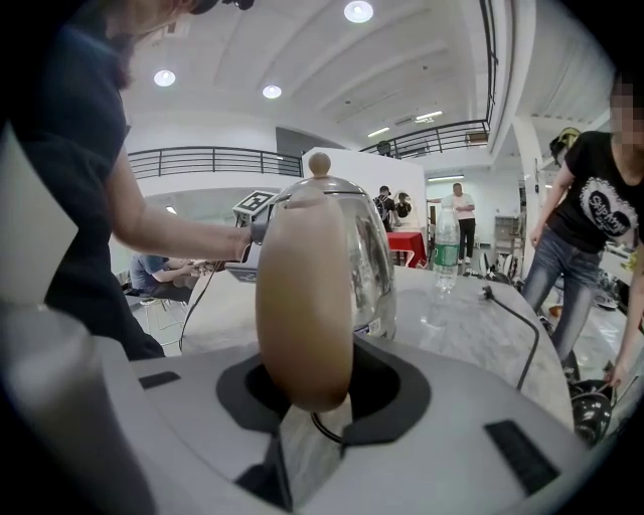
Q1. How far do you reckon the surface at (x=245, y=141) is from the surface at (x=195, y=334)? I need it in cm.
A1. 575.5

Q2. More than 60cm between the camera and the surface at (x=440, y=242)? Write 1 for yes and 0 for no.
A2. 0

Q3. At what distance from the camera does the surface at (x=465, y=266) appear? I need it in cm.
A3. 233.4

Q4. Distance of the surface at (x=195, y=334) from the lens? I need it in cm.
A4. 23.4

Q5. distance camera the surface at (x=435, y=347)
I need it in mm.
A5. 177

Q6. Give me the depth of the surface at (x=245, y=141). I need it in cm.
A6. 382.0

